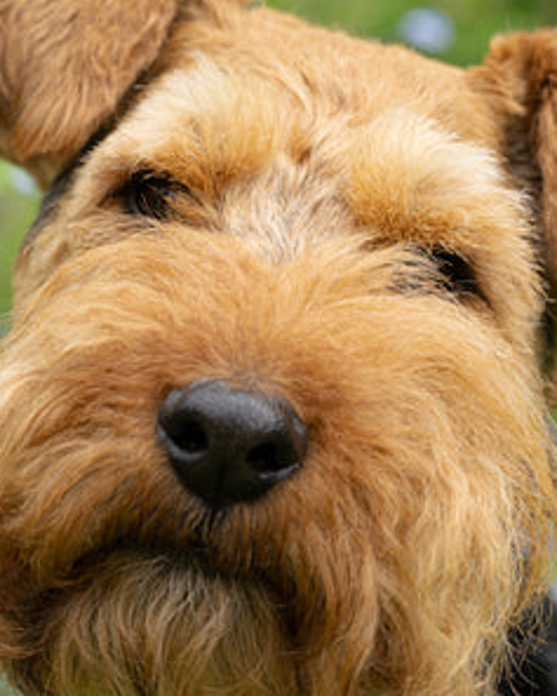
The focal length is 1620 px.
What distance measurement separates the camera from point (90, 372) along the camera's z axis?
1875 millimetres

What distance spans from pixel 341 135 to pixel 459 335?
0.35 meters

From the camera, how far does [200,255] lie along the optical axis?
2.11m

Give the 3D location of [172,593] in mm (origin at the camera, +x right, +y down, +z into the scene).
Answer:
(-123, 284, 1866)

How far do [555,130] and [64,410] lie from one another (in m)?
0.99

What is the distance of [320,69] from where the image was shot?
2.40m

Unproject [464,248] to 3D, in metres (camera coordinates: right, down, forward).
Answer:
(0.27, -0.14, 2.35)

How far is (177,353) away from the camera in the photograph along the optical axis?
6.04 feet

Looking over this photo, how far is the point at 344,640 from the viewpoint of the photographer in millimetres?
1837

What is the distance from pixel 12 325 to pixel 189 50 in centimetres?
52

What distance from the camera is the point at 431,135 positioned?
235 cm

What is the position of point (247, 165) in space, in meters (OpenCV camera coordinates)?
(-0.04, -0.26, 2.31)

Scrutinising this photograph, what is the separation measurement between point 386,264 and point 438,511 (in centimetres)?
48

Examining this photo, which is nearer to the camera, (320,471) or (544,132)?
(320,471)

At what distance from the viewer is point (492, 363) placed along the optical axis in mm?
2219

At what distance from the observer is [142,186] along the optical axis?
94.7 inches

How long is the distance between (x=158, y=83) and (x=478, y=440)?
0.80m

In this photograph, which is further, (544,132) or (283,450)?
(544,132)

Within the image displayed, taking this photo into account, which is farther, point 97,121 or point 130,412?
point 97,121

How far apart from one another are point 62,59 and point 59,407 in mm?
763

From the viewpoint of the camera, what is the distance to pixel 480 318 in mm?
2347
